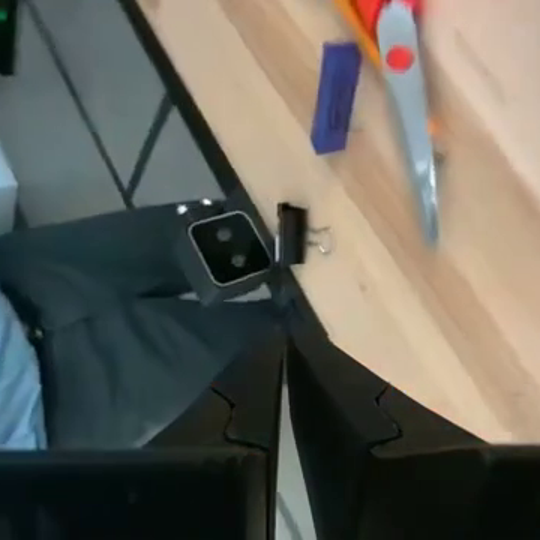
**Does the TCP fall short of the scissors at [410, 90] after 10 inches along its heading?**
no

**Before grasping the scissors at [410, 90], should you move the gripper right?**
yes

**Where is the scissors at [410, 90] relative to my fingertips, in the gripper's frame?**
right by 2.4 inches; up by 2.1 inches; forward by 4.9 inches

